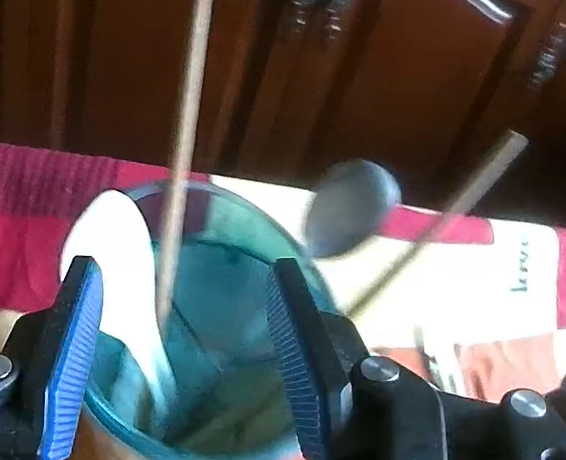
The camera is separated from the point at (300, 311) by 103 millimetres.
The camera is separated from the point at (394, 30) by 705 millimetres.
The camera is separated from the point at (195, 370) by 232 millimetres.
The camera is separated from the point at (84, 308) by 98 millimetres.
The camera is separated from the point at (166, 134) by 798 millimetres.
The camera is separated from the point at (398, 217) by 405 millimetres.
